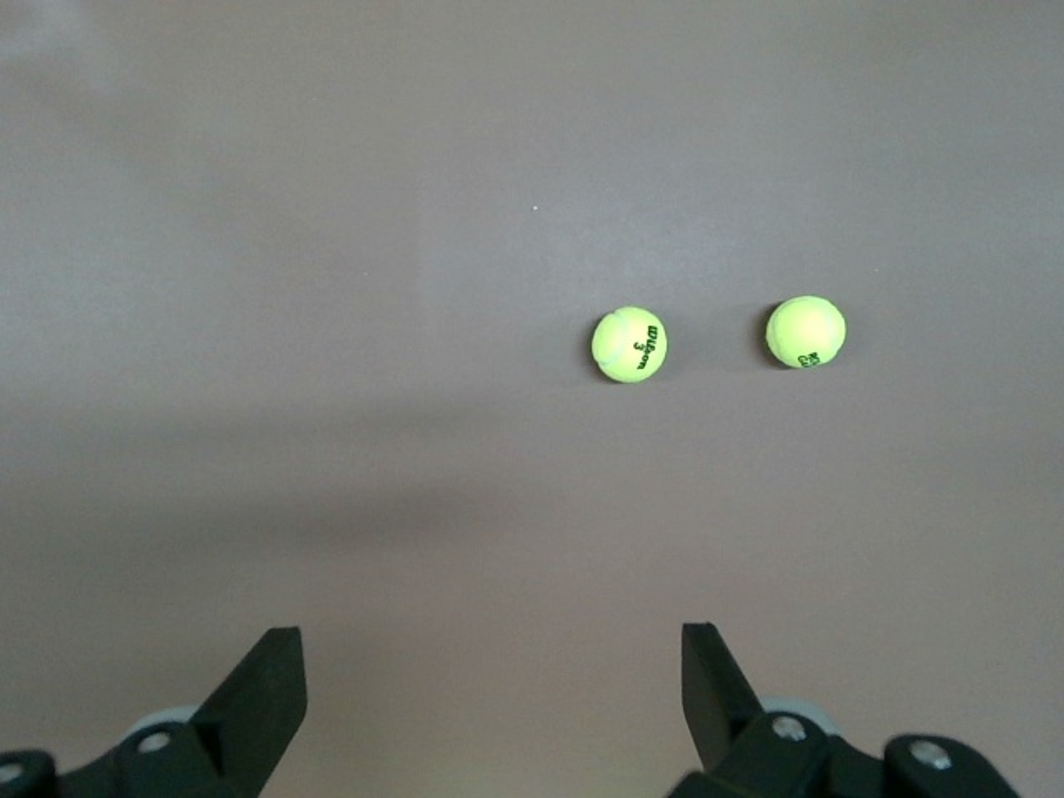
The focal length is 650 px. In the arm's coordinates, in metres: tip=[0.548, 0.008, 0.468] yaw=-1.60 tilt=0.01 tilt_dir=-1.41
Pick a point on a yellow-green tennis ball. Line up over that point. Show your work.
Yellow-green tennis ball: at (629, 344)
Spot straight below the gripper: (515, 408)
Error right in the picture ≈ 0.102 m
Error up in the picture ≈ 0.062 m
Picture right, in the arm's axes = (cos(yaw), sin(yaw)) = (cos(-1.60), sin(-1.60)) = (-0.029, -1.000)
Picture up, in the arm's axes = (-sin(yaw), cos(yaw)) = (1.000, -0.029)
Move = error right · picture right + error up · picture up = 0.102 · (-0.029, -1.000) + 0.062 · (1.000, -0.029) = (0.059, -0.104) m
Target = tip + move = (0.548, 0.008) + (0.059, -0.104) = (0.607, -0.096) m
Distance to move = √(0.059² + (-0.104)²) = 0.120 m
Lined up before moving (within 0.02 m)? 0.120 ≥ 0.02, so no
